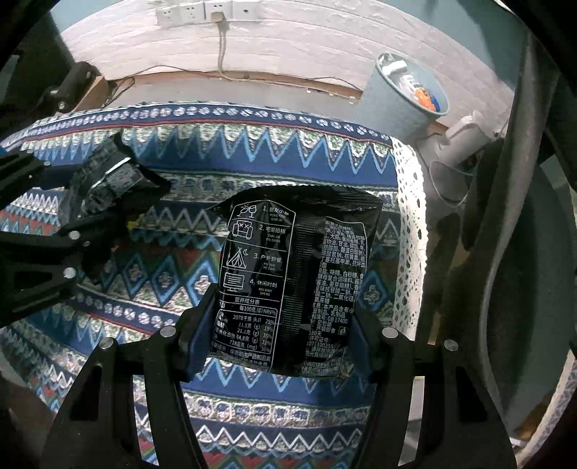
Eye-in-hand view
Query: Farther one, the surface at (203, 118) or the surface at (148, 68)?
Result: the surface at (148, 68)
Query: What's the distance from my viewpoint to the surface at (417, 289)?
Result: 16.9 cm
Query: Work out how far the surface at (190, 186) is from the camera's viewpoint.
Result: 19.5 cm
Query: quick q: the surface at (326, 303) under 20 cm from the cam? Yes or no?
Result: yes
Query: Find the distance between the surface at (326, 129) and the camera.
Result: 19.6 cm
Query: For this image, determine the depth of the surface at (164, 209).
Result: 19.1 cm
Query: How much is the distance from the surface at (417, 289) to the surface at (164, 209)?
Result: 24.6 cm
